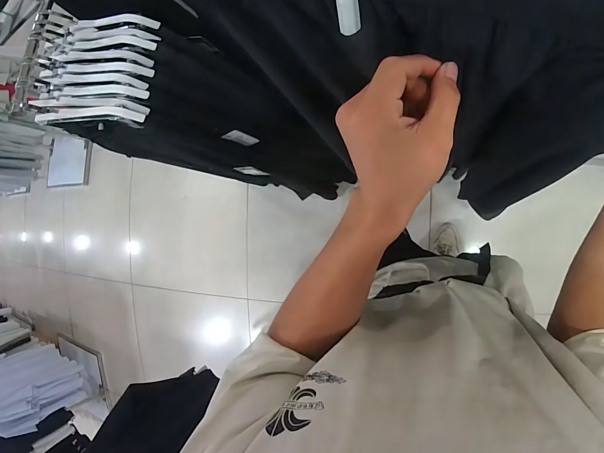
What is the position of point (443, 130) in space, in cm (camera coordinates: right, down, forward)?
(9.0, -6.4, 21.4)

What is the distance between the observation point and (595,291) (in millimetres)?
235

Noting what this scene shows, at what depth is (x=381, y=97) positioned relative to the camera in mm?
208

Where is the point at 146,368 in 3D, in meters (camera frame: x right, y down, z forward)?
(-0.985, 0.834, 1.904)

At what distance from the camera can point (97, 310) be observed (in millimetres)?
2121

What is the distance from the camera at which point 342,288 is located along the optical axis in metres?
0.298

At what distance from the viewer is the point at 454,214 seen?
1350 mm

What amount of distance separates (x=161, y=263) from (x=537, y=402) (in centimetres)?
187.1

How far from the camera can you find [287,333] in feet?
1.118

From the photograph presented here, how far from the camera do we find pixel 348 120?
0.759 feet

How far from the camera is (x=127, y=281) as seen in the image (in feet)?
6.339

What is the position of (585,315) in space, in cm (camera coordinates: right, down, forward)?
(27.0, 8.6, 25.5)

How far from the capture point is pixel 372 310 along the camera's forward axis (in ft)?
1.319

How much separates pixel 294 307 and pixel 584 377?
0.280 meters
